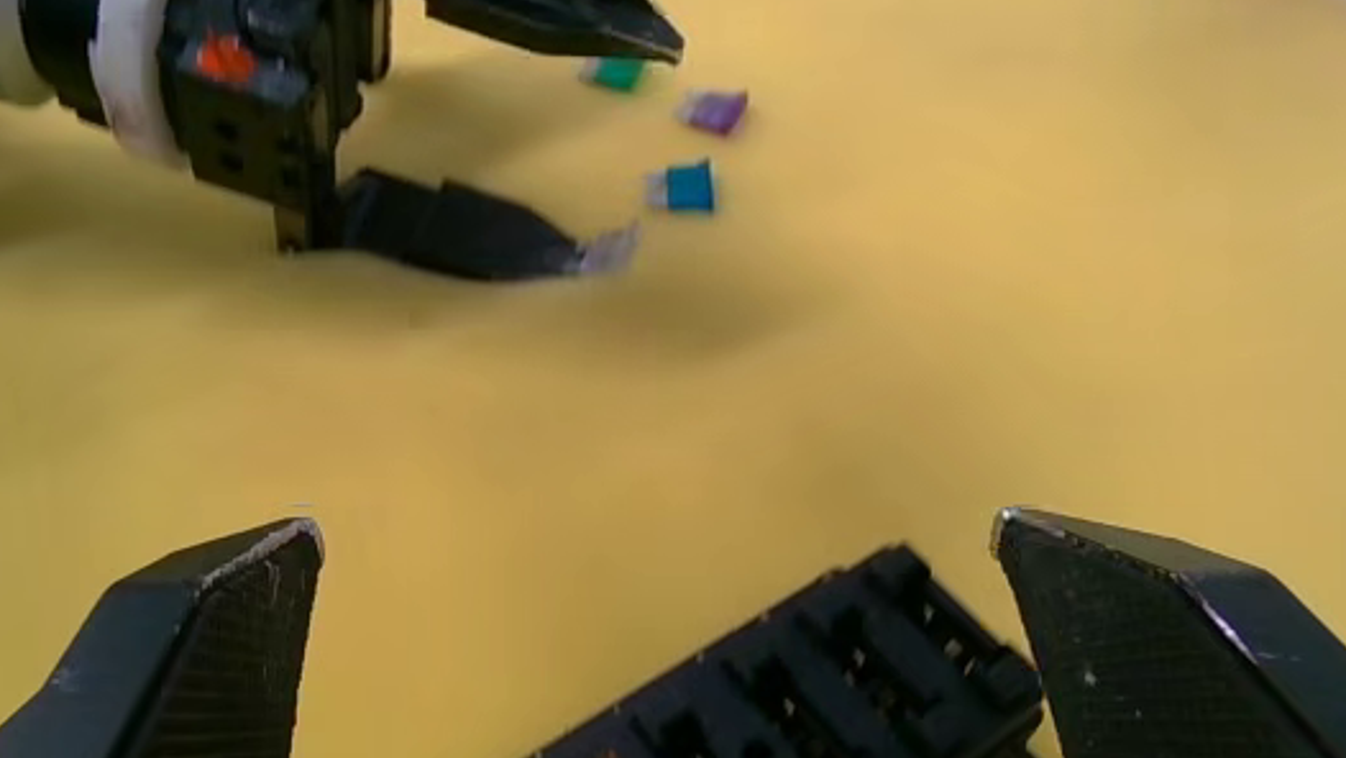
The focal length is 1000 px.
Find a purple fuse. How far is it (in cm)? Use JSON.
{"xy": [710, 108], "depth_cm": 30.6}
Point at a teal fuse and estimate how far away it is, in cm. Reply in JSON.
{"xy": [681, 190], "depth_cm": 27.8}
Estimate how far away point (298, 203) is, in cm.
24.3
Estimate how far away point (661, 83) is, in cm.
32.4
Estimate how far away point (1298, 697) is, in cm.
6.4
